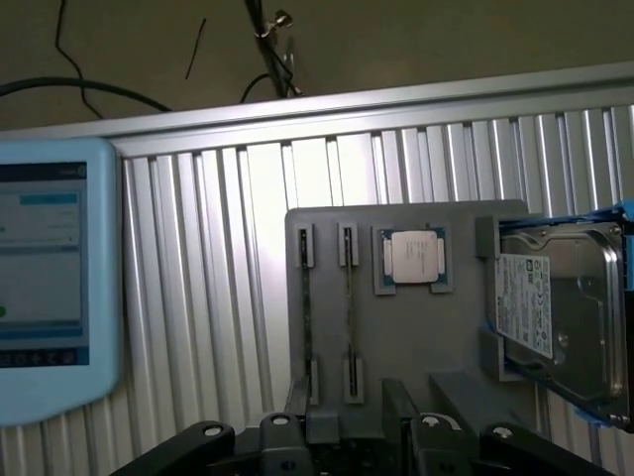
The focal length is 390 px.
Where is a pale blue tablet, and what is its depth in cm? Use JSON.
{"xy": [60, 193], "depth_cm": 31.5}
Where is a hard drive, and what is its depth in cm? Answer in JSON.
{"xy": [565, 280], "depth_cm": 21.7}
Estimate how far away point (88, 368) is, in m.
0.307
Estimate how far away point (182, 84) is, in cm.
122.9
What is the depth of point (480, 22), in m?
1.204
